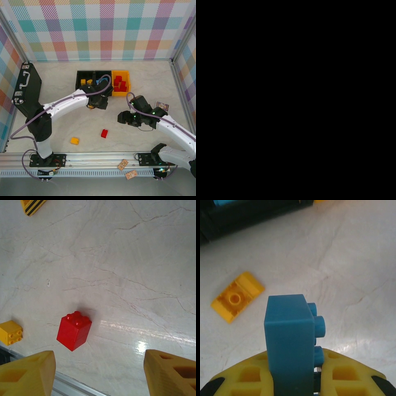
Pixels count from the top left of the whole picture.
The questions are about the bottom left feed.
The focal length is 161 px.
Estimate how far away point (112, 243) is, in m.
0.193
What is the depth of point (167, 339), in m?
0.180
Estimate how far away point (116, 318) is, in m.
0.210
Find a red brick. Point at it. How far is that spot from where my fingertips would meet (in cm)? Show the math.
Where the fingertips would meet: at (99, 359), depth ≈ 9.3 cm
Red brick: at (74, 331), depth ≈ 21.1 cm
Ahead = object depth - fingertip depth = 21.1 - 9.3 = 11.8 cm
Right of the fingertips ≈ -3.1 cm
Down from the fingertips ≈ 0.8 cm
Total distance = sqrt(ahead^2 + right^2 + down^2) = sqrt(11.8^2 + (-3.1)^2 + 0.8^2) = 12.2 cm
